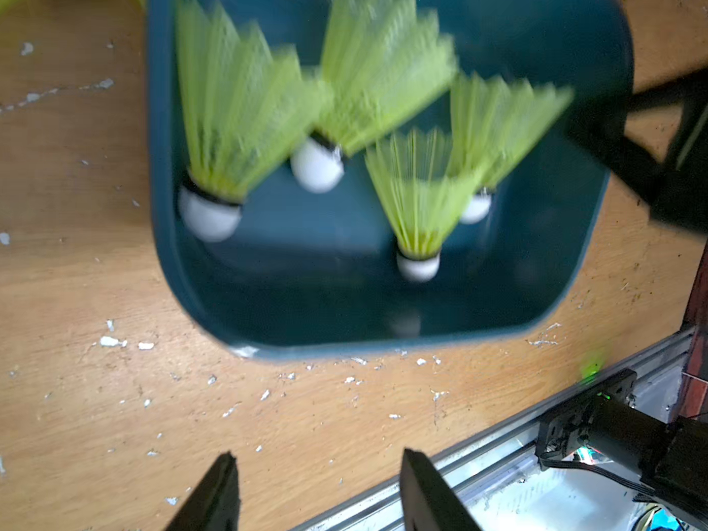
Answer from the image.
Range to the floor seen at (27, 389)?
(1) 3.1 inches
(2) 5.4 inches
(2) 5.4 inches

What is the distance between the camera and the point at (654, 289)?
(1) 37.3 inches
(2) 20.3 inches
(2) 20.3 inches

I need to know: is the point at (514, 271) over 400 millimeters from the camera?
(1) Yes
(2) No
(2) No

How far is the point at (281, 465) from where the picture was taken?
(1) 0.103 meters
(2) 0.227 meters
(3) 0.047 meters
(2) 0.227 meters

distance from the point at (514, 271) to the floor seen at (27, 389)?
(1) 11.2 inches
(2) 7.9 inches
(1) 11.2 inches

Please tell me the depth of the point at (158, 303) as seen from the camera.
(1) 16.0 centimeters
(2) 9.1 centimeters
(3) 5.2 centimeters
(1) 16.0 centimeters

